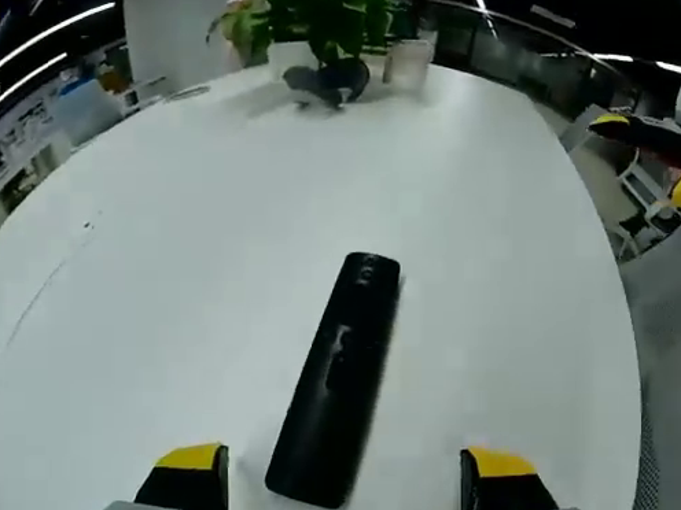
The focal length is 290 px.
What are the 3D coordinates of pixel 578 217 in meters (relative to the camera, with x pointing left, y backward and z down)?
(-0.316, -0.292, -0.067)

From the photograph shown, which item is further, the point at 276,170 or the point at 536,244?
the point at 276,170

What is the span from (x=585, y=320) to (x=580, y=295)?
0.029 metres

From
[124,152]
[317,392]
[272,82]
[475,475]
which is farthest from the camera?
[272,82]

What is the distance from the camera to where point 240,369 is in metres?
0.157

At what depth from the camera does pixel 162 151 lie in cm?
39.4

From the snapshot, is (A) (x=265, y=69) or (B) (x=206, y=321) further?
(A) (x=265, y=69)

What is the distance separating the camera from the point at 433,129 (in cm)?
42.7

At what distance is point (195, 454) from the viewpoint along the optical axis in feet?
0.262

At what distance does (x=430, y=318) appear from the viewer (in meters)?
0.184

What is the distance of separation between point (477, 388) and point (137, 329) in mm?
239

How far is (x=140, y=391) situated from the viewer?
0.141 meters

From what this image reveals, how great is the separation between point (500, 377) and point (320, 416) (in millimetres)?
117

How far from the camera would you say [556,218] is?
28.2cm

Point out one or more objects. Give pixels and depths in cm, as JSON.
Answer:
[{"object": "white table", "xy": [142, 295], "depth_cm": 19.5}, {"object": "remote", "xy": [338, 377], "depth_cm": 14.0}]

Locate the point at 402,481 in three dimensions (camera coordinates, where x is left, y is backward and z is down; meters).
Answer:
(-0.032, -0.113, 0.115)

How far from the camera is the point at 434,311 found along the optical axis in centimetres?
18.8

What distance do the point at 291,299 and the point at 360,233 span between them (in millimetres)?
83
